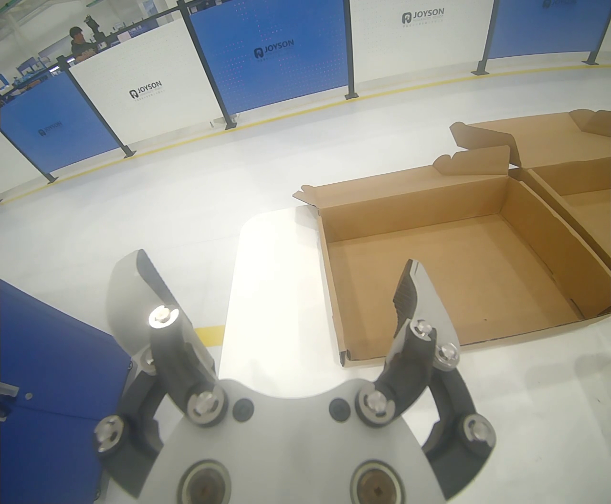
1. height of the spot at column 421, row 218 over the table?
1.9 cm
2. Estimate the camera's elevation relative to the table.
31.7 cm
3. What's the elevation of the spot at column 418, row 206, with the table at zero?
4.1 cm
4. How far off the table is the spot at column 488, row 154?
7.2 cm
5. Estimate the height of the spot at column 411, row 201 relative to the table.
5.1 cm
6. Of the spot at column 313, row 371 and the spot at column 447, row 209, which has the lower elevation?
the spot at column 313, row 371
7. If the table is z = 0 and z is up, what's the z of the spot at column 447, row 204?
3.6 cm
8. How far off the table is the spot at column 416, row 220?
1.6 cm
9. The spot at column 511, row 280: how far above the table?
0.0 cm
